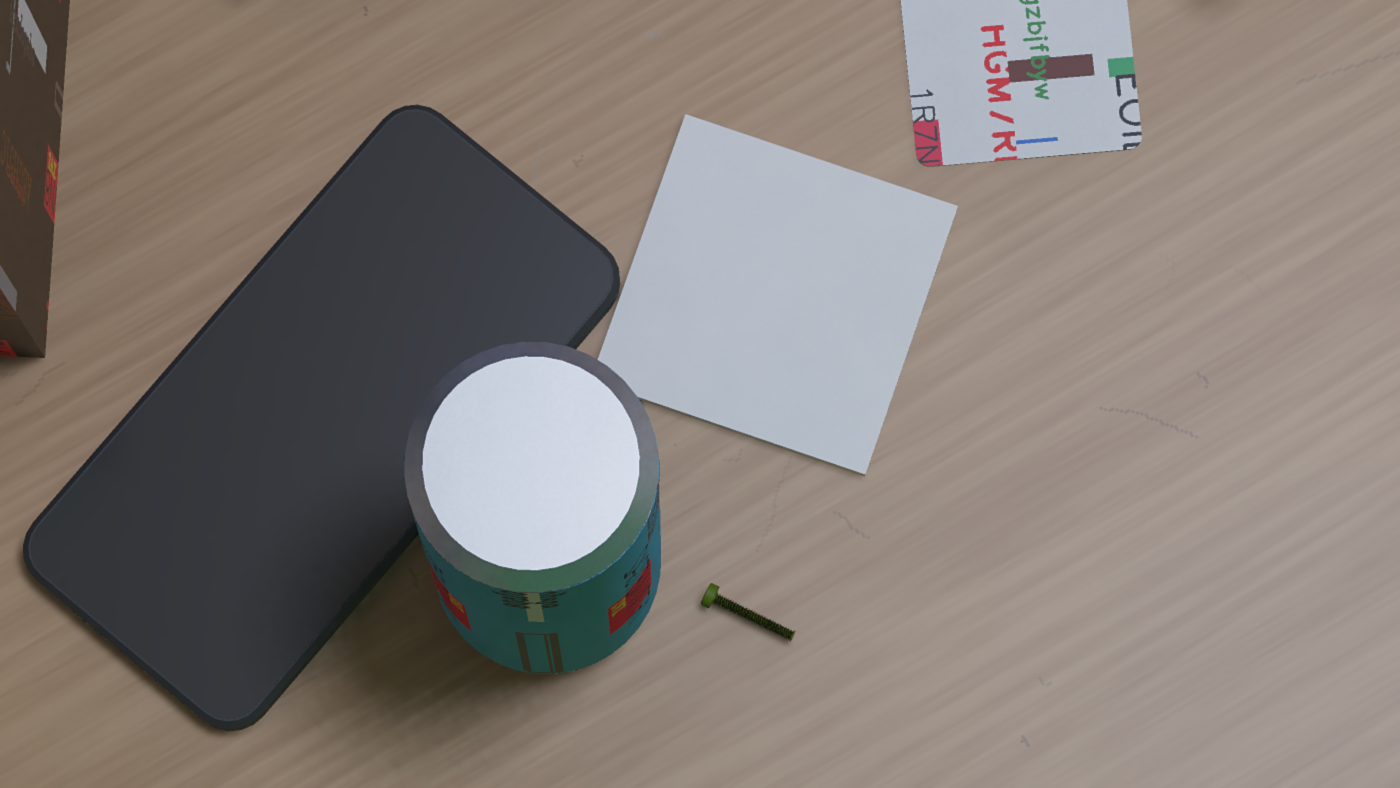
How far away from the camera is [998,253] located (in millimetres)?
1154

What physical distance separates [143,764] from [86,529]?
0.06 metres

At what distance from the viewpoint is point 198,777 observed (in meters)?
1.13

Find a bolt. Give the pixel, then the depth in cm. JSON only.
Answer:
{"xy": [743, 612], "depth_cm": 113.3}

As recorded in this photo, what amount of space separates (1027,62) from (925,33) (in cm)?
2.5

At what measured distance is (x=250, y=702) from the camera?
112.4cm

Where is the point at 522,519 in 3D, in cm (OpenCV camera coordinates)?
(-3.7, 2.6, 100.5)

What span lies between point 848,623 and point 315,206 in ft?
0.52

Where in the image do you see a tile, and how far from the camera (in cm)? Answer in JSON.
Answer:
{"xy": [776, 294], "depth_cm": 114.9}

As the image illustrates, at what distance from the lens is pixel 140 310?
1151mm

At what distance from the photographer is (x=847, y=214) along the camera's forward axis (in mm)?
1153

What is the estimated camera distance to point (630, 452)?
1008 millimetres

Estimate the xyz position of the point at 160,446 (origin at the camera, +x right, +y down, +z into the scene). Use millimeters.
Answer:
(-126, 12, 1136)

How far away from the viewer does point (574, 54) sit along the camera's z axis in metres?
1.16

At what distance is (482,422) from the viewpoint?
3.311ft
